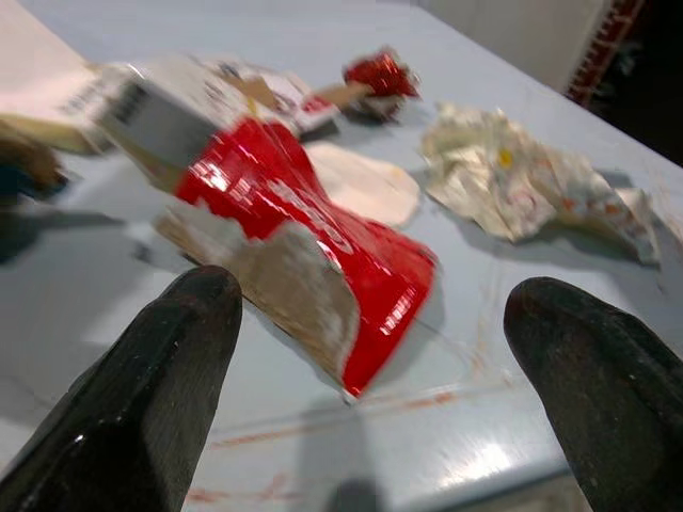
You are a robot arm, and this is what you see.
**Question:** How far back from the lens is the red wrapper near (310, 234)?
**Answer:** The red wrapper near (310, 234) sits about 0.163 meters away.

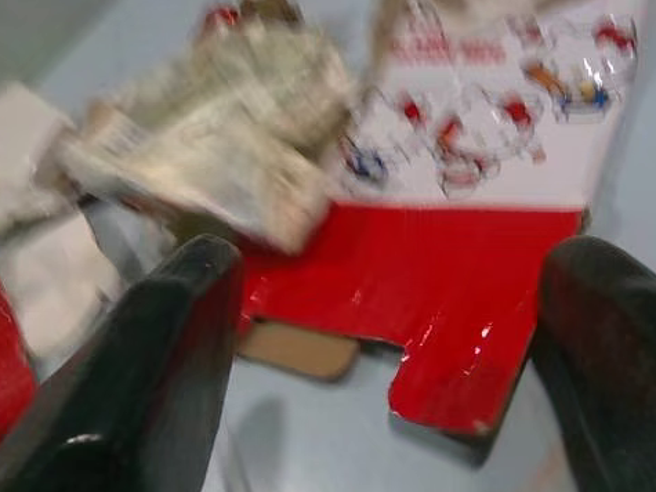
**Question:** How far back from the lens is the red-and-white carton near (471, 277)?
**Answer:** The red-and-white carton near (471, 277) sits about 0.124 meters away.

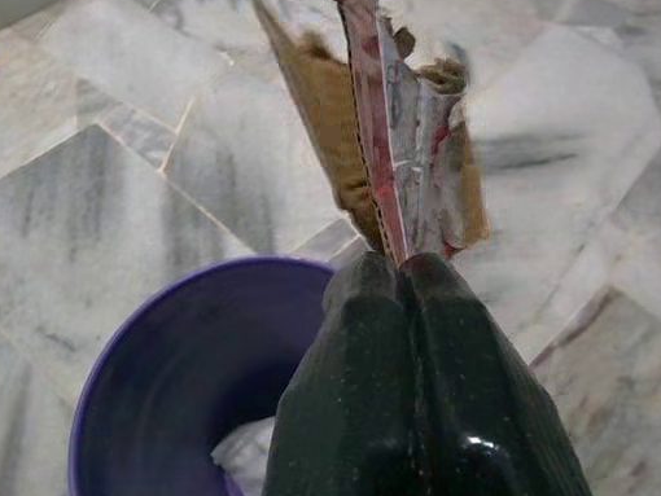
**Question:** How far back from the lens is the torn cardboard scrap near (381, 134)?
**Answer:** The torn cardboard scrap near (381, 134) sits about 0.120 meters away.

